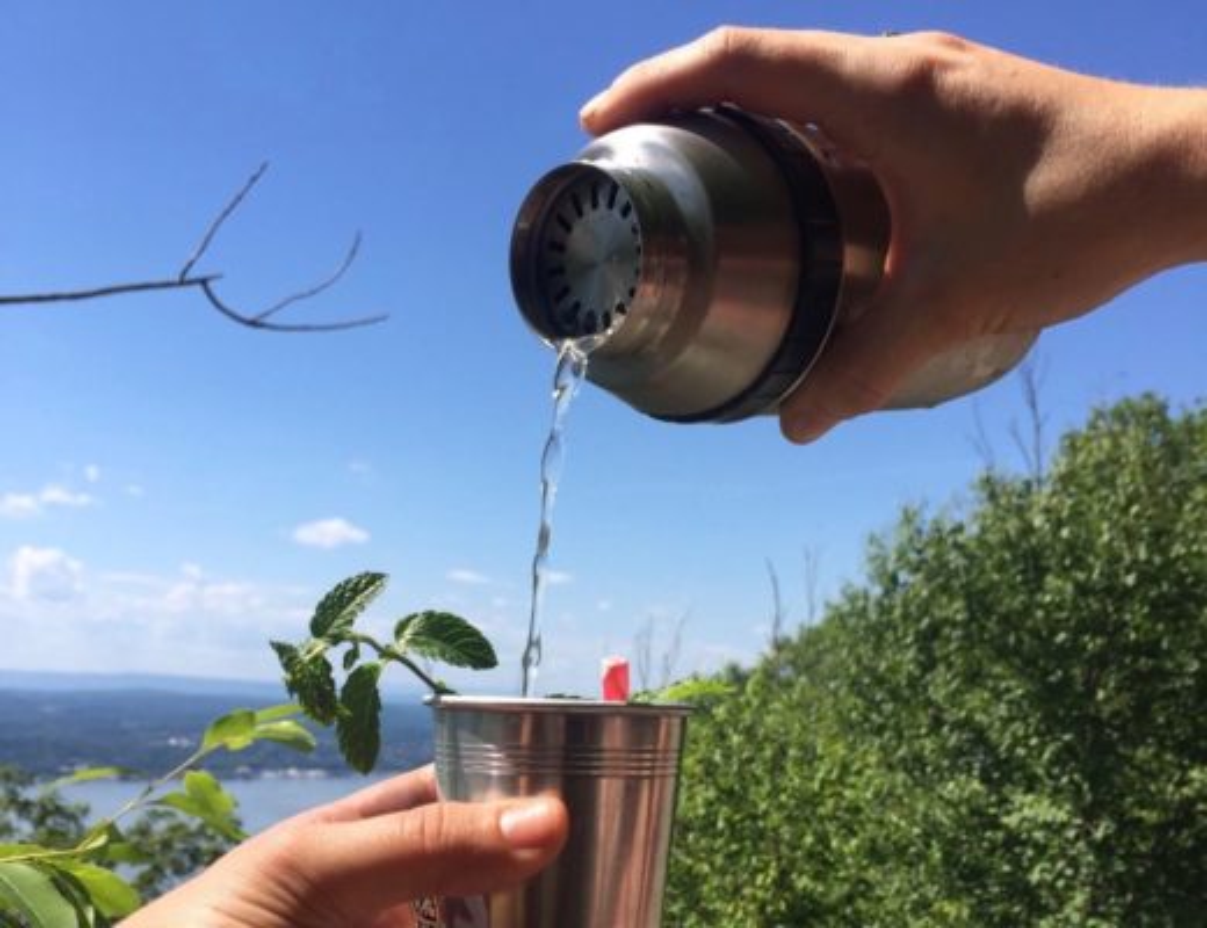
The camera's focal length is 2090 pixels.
- the stainless steel flask camera distance: 23.1 in
- camera-to-perforated metal cap distance: 23.9 in
- estimated depth of point (736, 128): 23.8 in
- the stainless steel flask seen at (716, 265) to the perforated metal cap seen at (576, 254) straight line: 1.8 in
- point (804, 237) range from camera: 23.8 in
- lens-to-point (716, 411) distance: 24.7 in
